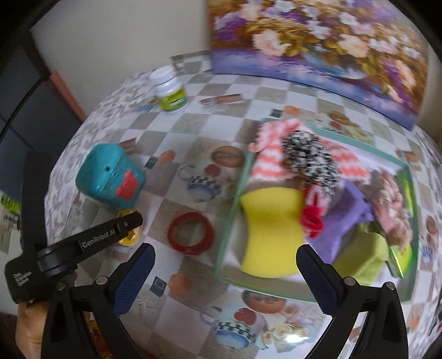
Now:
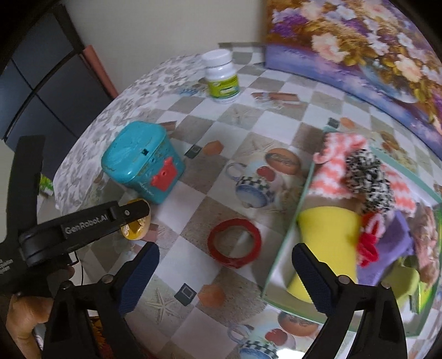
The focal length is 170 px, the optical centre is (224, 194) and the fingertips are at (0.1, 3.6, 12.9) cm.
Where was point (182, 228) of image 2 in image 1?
[148, 229]
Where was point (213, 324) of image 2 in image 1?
[185, 310]
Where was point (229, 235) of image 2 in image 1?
[185, 228]
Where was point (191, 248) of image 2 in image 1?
[157, 245]
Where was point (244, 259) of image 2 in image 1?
[199, 246]
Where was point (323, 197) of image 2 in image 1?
[265, 181]
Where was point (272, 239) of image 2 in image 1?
[221, 225]
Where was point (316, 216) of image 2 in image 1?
[255, 199]
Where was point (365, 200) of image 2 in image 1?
[304, 176]
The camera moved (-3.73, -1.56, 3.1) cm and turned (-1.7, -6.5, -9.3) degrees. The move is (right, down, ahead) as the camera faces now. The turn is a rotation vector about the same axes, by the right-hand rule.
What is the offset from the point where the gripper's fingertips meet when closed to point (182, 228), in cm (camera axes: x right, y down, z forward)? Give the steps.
In image 1: (148, 229)
Lens distortion: too large to triangulate
Estimated depth ≈ 20.6 cm
Right of the camera ≈ -5.3 cm
Down from the camera ≈ 4.3 cm
Offset = (right, down, depth) - fingertips = (-5.3, 4.3, 20.6) - (0.1, 3.6, 12.9) = (-5.4, 0.7, 7.7) cm
Is that point where the fingertips would close? no
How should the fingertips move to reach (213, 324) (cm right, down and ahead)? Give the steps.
In image 1: (185, 310)
Lens distortion: too large to triangulate
Estimated depth ≈ 15.0 cm
Right of the camera ≈ -1.2 cm
Down from the camera ≈ 14.6 cm
Offset = (right, down, depth) - fingertips = (-1.2, 14.6, 15.0) - (0.1, 3.6, 12.9) = (-1.3, 11.0, 2.1) cm
Is that point where the fingertips would close? no
